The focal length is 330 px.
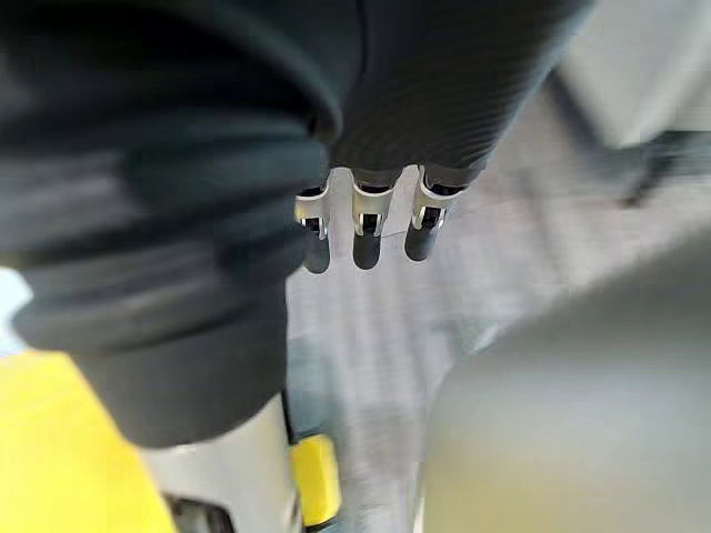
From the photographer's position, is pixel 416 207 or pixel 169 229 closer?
pixel 169 229

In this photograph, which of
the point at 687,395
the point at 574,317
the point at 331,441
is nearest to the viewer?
the point at 687,395

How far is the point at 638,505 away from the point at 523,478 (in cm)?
3.2

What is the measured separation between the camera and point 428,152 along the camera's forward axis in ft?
0.251

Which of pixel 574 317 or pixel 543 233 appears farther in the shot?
pixel 543 233

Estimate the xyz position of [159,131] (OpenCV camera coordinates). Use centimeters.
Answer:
(-2.2, -1.8, 4.0)

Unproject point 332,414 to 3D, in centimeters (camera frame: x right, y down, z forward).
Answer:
(-2.4, 23.2, 57.4)

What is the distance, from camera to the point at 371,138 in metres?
0.070

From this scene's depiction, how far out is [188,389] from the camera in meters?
0.051

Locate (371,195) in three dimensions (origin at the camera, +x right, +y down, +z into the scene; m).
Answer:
(0.010, -0.034, 0.135)

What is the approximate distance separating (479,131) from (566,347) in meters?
0.101

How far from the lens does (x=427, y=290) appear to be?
630 mm

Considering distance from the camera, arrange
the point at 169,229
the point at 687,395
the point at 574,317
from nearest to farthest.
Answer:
the point at 169,229 → the point at 687,395 → the point at 574,317

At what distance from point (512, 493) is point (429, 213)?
4.38 inches

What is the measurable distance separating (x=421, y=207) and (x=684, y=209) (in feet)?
2.219

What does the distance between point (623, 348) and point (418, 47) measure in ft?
0.412

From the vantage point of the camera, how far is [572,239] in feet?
1.927

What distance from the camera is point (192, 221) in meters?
0.044

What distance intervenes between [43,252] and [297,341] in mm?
649

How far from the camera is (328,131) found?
5.8 centimetres

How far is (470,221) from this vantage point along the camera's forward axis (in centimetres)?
65.1

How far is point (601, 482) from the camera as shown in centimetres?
10.4

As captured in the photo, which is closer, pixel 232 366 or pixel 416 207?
pixel 232 366
